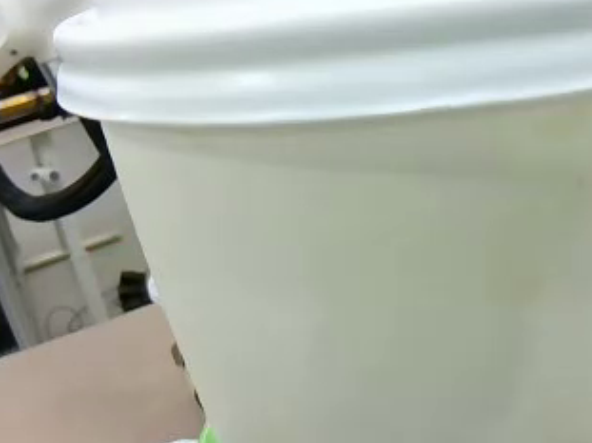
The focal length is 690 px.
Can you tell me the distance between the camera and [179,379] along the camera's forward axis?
80.7cm

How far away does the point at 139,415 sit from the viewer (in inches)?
29.73

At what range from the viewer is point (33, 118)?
205.8 cm

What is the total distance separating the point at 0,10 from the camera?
423 millimetres

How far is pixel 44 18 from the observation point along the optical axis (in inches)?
17.74

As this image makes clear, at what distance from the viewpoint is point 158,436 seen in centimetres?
71.7

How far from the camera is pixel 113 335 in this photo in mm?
915

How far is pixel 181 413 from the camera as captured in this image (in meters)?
0.75

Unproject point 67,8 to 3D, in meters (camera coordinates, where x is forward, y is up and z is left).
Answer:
(0.454, 0.147, 0.164)

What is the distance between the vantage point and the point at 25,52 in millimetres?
459
